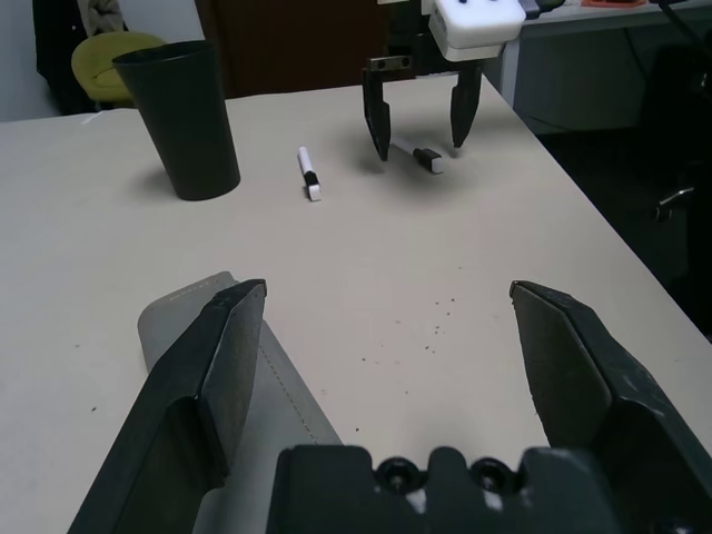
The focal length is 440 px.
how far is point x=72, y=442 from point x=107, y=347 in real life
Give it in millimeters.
60 millimeters
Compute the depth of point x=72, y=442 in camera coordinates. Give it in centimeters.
19.7 centimeters
